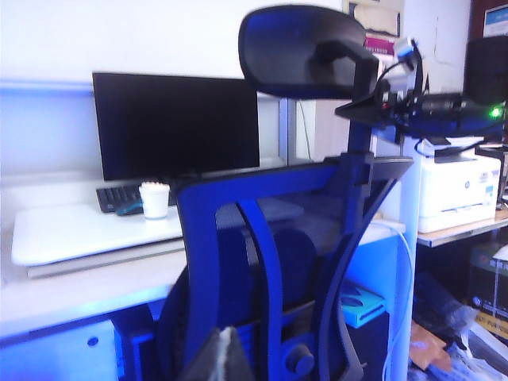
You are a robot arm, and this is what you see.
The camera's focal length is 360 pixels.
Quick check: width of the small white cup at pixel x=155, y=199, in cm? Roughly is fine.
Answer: 7 centimeters
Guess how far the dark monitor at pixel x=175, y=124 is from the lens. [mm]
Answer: 1214 millimeters
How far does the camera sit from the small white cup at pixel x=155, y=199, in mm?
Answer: 932 millimeters
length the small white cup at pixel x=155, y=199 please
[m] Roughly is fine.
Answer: 0.10 meters
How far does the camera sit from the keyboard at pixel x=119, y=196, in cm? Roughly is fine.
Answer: 111 centimeters
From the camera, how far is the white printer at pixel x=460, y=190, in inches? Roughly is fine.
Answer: 50 inches
